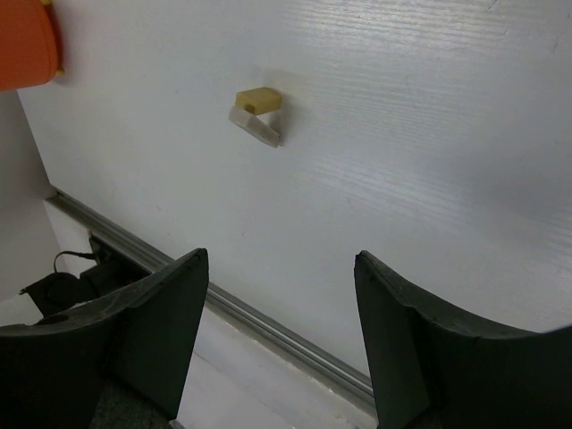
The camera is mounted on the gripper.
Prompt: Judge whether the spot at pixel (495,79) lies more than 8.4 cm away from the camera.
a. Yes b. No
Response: a. Yes

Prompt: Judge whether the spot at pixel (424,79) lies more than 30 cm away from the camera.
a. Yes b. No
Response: b. No

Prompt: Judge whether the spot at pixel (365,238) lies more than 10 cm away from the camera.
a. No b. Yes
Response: b. Yes

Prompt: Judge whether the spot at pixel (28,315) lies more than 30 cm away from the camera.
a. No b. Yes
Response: b. Yes

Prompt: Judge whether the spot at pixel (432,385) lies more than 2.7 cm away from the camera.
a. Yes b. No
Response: a. Yes

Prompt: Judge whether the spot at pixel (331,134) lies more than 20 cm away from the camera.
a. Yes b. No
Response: a. Yes

